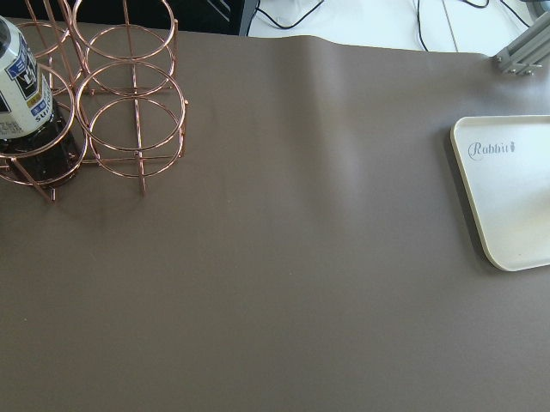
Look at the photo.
**For this image, determine the depth of the surface at (x=443, y=373).
A. 100.8 cm B. 46.1 cm**
B.

**Can you tell how far the surface at (x=283, y=326) is from the camera?
A. 26.4 cm B. 42.8 cm C. 69.5 cm D. 112.9 cm**
B.

**i need the depth for the surface at (x=169, y=251)
A. 23.6 cm B. 42.0 cm C. 74.9 cm**
B.

**the depth at the surface at (x=403, y=231)?
A. 92.5 cm B. 50.1 cm**
B.

**Camera distance of the surface at (x=238, y=201)?
A. 20.4 cm B. 30.5 cm C. 45.6 cm**
C.

**I want to know how far the surface at (x=331, y=44) is from the camera.
A. 25.9 cm B. 12.1 cm C. 55.7 cm D. 119.5 cm**
C.

